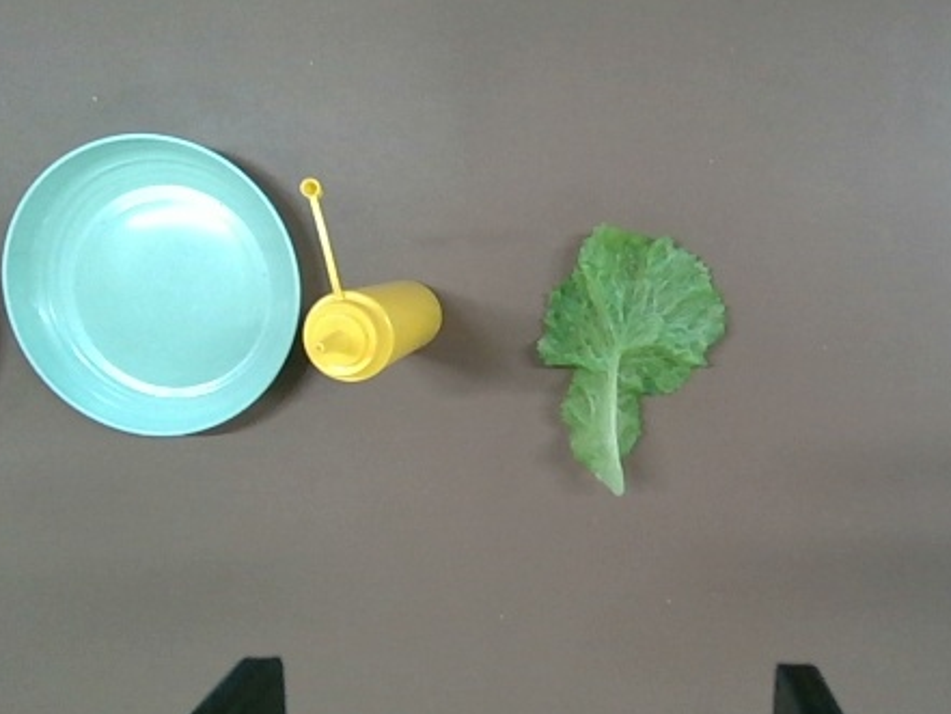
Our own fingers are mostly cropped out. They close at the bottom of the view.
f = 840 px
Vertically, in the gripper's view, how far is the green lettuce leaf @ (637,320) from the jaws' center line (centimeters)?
5.3 up
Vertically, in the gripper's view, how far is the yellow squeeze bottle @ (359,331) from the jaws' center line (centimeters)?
5.4 up
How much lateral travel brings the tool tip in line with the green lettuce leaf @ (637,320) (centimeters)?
4.5 right
